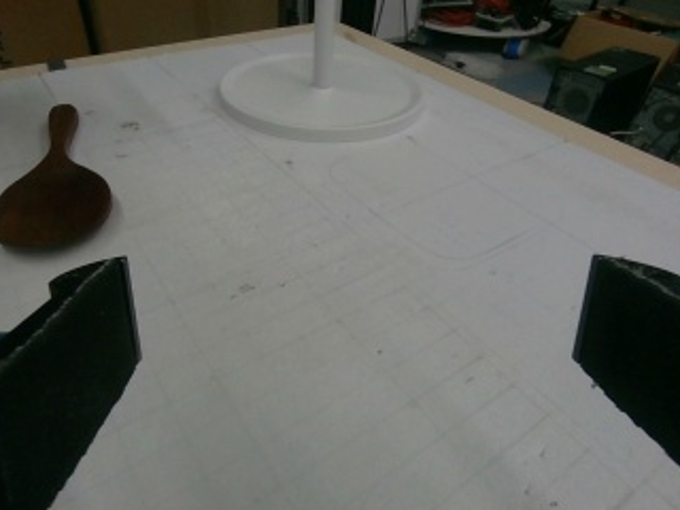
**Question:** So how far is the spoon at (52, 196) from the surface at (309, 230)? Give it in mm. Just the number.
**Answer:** 174

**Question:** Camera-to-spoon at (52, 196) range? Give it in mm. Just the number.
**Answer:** 294

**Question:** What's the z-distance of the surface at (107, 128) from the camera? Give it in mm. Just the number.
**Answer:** 392

